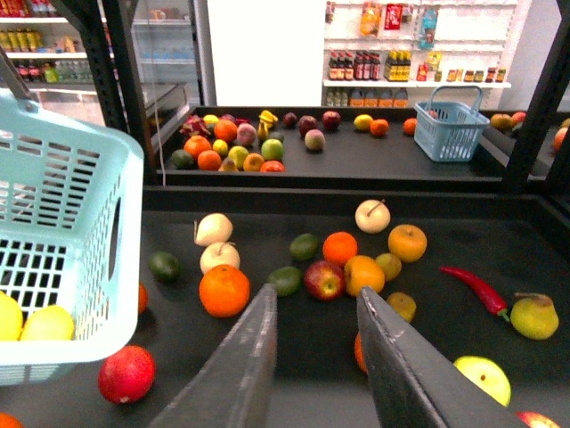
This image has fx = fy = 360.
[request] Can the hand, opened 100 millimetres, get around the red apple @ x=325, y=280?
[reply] Yes.
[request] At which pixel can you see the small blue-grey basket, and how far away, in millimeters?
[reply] x=451, y=129, 1269 millimetres
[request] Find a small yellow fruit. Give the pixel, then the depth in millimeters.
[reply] x=363, y=121, 1591 millimetres
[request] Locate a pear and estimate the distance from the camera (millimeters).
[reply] x=534, y=316, 615 millimetres
